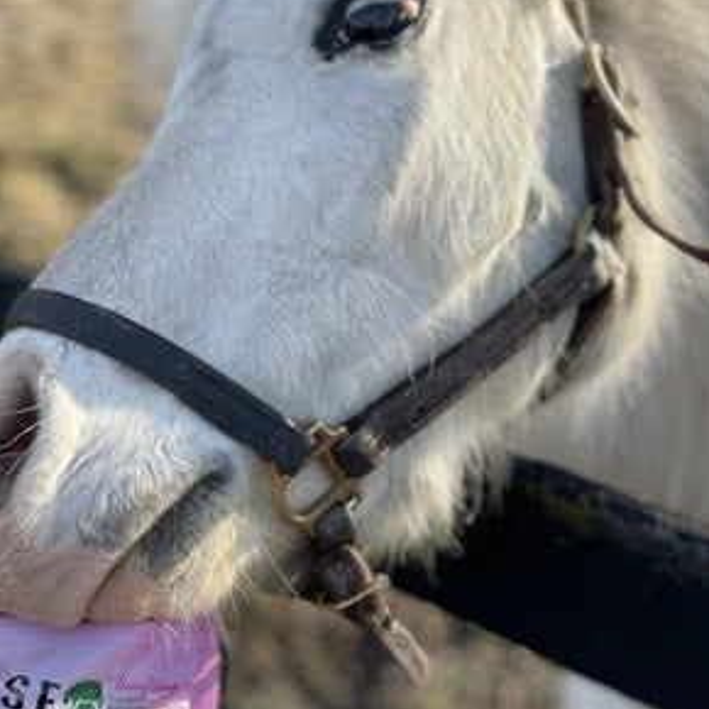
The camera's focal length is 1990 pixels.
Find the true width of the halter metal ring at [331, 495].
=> 4.0 cm
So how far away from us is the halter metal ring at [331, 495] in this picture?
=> 84.7 cm
